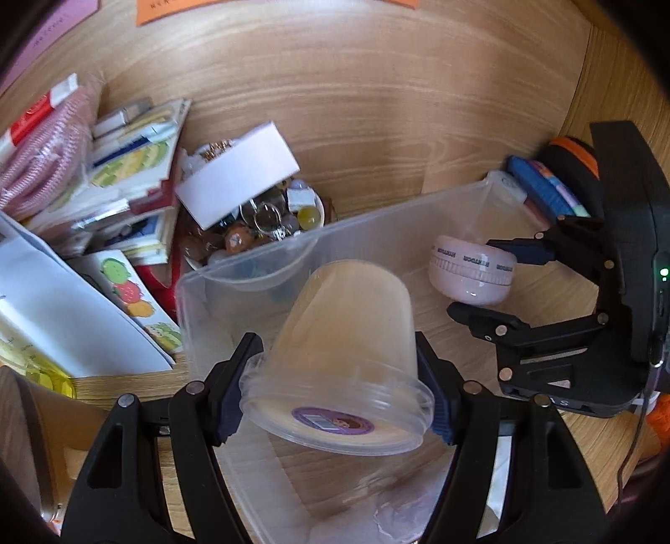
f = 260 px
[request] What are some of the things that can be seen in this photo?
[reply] There are black grippers, a cream-coloured cup-shaped container, a small round pinkish-white jar, a clear plastic bin, a coiled pink cord, cards and papers, and a bowl of small trinkets on a wooden surface.
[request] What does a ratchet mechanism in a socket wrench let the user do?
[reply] It lets the user turn a fastener in one direction while swinging the handle back freely, without lifting the wrench off.
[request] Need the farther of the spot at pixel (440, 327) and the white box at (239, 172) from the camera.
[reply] The spot at pixel (440, 327).
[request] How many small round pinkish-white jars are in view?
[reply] There is one small round pinkish-white jar.
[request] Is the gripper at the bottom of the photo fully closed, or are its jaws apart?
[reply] Open, jaws apart around a container
